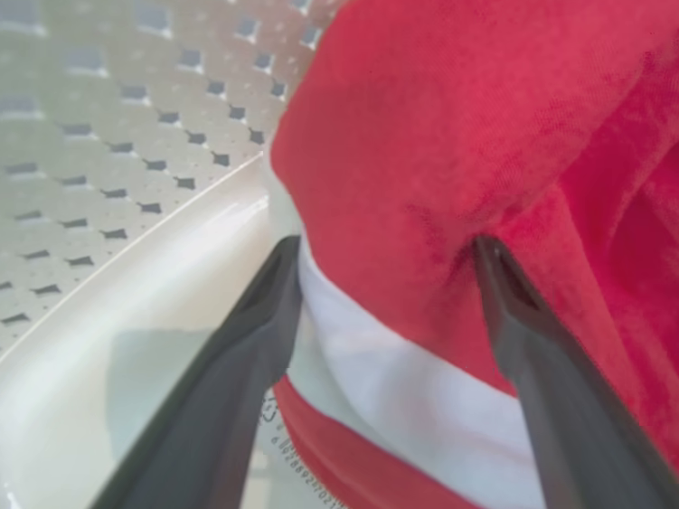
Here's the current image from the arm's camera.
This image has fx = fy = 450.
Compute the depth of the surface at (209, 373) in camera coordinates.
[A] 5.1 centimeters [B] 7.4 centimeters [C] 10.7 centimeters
B
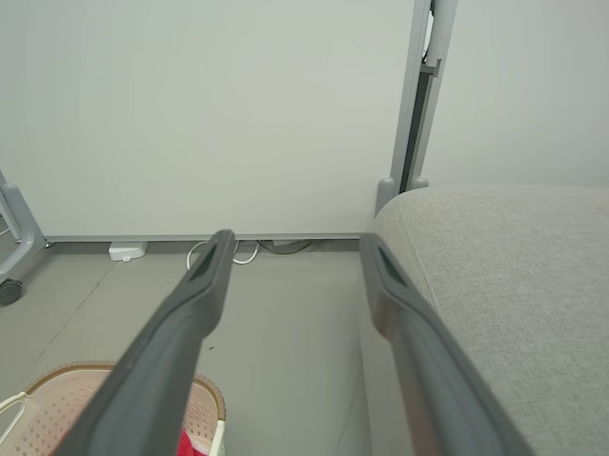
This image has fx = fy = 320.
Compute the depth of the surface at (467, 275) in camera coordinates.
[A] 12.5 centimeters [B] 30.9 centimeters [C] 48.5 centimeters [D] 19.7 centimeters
B
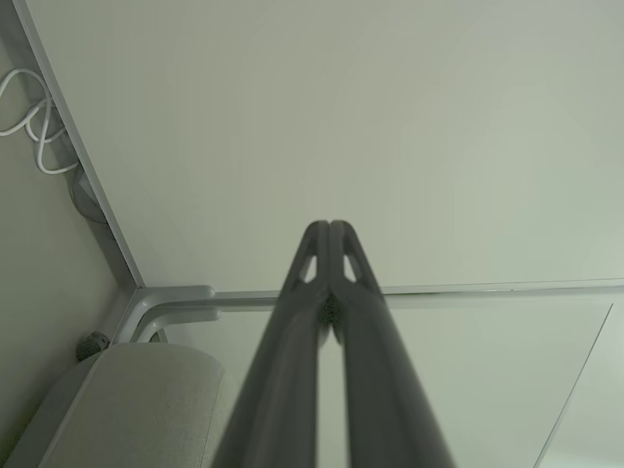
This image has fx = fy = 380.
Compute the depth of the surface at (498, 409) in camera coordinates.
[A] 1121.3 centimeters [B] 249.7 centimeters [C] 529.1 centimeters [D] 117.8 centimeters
D
